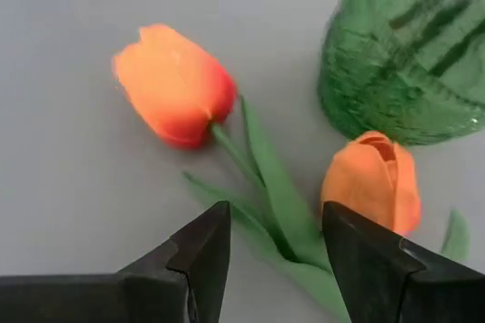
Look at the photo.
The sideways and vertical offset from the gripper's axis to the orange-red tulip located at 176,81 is 1.5 inches left and 1.9 inches up.
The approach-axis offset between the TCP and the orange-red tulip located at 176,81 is 0.6 inches.
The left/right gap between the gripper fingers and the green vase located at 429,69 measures 1.5 inches right.
